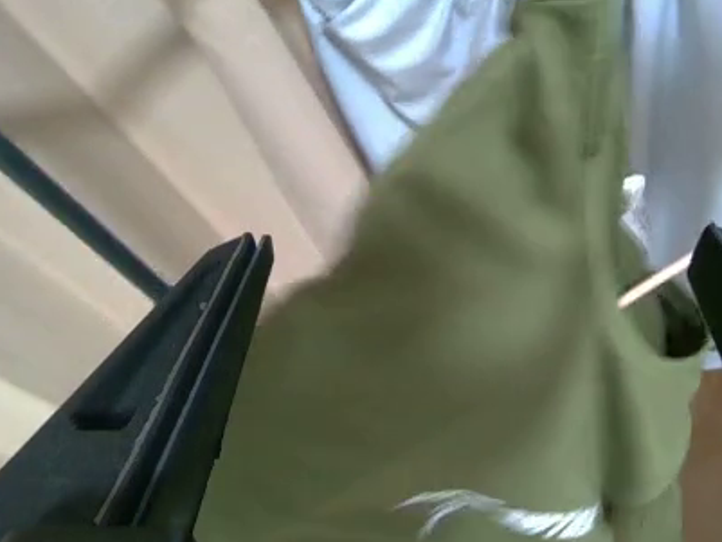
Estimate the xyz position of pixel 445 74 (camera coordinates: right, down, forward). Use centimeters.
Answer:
(8.9, -20.8, 62.1)

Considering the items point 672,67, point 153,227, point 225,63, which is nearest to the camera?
point 672,67

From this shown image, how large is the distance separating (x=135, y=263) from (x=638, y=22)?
1.531 ft

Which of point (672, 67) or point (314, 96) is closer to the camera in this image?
point (672, 67)

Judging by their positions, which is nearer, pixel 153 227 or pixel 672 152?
pixel 672 152

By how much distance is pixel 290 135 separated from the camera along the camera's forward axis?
0.662 m

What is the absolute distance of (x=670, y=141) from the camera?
0.549m

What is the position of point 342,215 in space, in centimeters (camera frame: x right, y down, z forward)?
(-2.2, -7.2, 76.5)

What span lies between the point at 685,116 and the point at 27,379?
73.6 cm

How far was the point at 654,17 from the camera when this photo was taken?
46.4cm

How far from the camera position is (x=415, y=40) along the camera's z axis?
590mm

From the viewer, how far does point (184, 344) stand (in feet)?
0.395

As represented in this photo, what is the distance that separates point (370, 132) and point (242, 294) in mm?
571

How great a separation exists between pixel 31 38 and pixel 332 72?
0.916ft

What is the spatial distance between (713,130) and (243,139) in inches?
19.52

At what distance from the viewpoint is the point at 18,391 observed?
0.694 metres

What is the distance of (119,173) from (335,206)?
0.239 metres

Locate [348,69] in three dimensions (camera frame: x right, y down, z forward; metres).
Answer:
(-0.013, -0.214, 0.635)

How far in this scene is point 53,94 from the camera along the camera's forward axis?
2.003 ft

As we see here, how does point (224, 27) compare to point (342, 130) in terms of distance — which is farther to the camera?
point (342, 130)

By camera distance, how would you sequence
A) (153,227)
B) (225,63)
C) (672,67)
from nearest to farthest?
(672,67), (225,63), (153,227)

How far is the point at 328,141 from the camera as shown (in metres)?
0.680

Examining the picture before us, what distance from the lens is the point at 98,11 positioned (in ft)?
1.933
